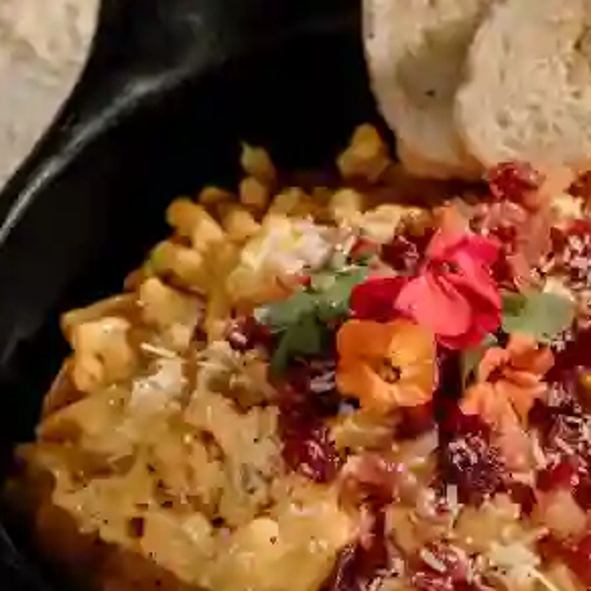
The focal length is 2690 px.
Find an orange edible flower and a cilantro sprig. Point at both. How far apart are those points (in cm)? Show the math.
Orange edible flower: pixel (384, 364), depth ≈ 47.6 cm
Cilantro sprig: pixel (309, 315), depth ≈ 49.7 cm
Gap across the image ≈ 1.6 cm
Depth gap = 49.7 − 47.6 = 2.1 cm
Distance = √(gap across the image² + depth gap²) = √(1.6² + 2.1²) = 2.6 cm
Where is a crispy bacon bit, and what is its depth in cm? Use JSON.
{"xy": [350, 585], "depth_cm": 47.5}
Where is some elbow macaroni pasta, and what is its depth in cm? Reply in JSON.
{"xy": [279, 535], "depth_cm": 47.7}
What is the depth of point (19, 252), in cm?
54.9
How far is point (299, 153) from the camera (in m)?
0.600
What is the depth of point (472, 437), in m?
0.481
